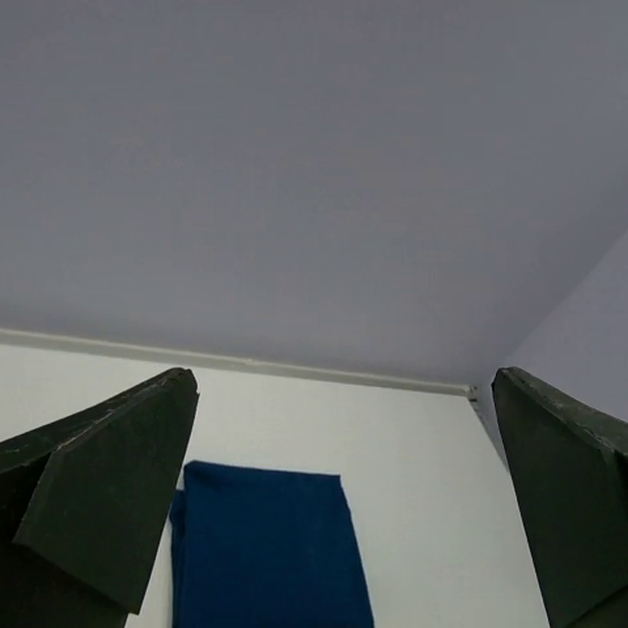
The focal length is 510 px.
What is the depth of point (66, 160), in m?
0.555
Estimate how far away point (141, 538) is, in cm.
11.2
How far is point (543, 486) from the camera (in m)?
0.110
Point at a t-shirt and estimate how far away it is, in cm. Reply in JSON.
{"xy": [268, 550], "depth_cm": 63.1}
